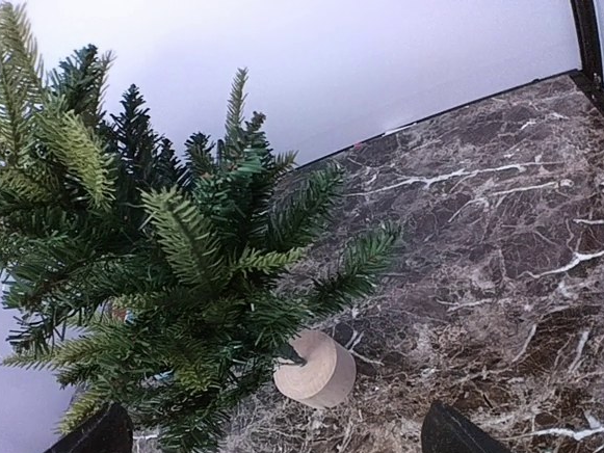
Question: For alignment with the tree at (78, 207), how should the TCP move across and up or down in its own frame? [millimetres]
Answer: left 109mm / up 33mm

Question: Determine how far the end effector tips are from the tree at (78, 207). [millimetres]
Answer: approx 155mm

